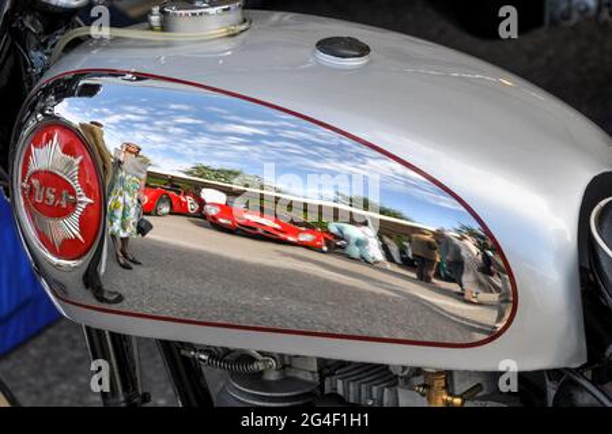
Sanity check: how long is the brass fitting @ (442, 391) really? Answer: 4.2 centimetres
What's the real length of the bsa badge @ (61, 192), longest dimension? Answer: 9.6 centimetres
